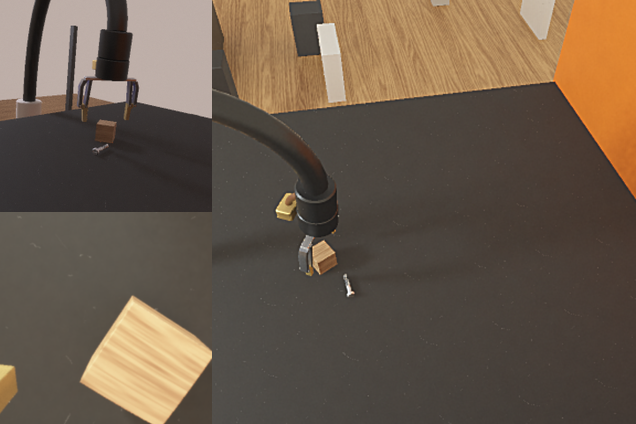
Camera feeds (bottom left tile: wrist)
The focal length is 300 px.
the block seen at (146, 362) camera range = 0.129 meters
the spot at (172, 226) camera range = 0.162 meters
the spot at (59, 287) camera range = 0.172 meters
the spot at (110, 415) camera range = 0.181 meters
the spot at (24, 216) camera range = 0.168 meters
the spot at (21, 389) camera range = 0.183 meters
